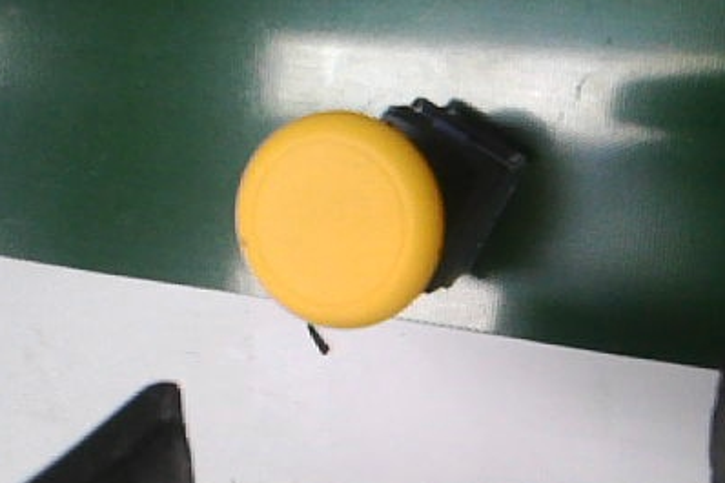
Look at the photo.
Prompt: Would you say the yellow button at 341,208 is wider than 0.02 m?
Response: Yes

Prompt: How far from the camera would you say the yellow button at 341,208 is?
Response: About 14.7 cm

